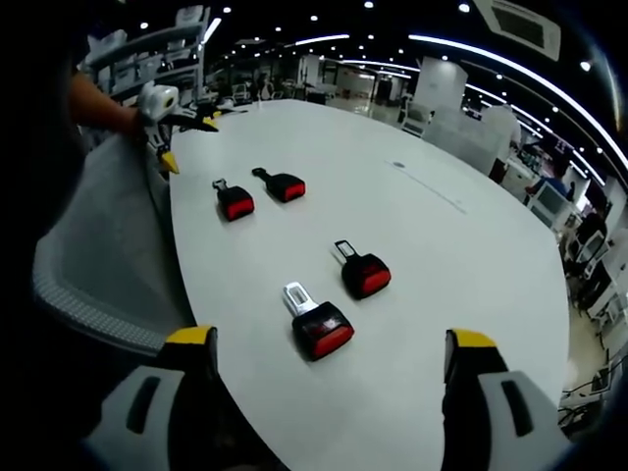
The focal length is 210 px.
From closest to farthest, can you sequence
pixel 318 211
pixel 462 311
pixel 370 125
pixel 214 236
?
pixel 462 311, pixel 214 236, pixel 318 211, pixel 370 125

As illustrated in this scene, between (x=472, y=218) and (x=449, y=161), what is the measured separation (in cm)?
49.7

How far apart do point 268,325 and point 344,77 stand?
21.198 feet

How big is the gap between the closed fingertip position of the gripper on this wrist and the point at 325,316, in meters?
0.068

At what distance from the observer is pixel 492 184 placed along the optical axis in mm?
692

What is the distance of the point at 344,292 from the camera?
9.67 inches

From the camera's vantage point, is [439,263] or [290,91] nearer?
[439,263]

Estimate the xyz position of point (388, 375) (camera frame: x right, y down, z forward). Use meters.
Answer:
(0.070, 0.140, 0.174)

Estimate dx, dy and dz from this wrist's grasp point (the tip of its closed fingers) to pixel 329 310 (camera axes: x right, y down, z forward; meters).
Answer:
(0.004, 0.008, 0.073)

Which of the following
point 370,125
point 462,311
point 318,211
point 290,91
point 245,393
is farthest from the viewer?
point 290,91

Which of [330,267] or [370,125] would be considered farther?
[370,125]

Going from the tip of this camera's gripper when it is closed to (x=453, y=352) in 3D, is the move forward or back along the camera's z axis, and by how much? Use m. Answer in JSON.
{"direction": "back", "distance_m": 0.050}

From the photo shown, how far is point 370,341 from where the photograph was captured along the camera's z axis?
0.661 feet

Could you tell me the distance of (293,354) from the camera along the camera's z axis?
0.184 metres

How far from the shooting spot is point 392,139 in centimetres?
82.9

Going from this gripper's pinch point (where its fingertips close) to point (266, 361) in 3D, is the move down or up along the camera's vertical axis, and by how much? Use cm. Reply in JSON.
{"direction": "down", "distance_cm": 5.8}

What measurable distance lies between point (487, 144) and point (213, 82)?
538.9cm

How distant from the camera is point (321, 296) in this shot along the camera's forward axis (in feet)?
0.780

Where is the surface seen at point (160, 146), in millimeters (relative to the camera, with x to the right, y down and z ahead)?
(-299, -175, 271)

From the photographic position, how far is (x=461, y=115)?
2.710 feet

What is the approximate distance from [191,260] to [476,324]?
0.415 m

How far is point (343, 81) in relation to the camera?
4634mm

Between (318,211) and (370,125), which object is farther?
(370,125)

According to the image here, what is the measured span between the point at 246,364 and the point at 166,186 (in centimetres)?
44.4

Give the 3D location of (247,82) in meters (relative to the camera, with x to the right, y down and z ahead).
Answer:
(-1.788, -3.864, 3.778)

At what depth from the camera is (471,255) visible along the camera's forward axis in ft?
1.055

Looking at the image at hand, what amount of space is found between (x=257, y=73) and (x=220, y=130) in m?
4.873
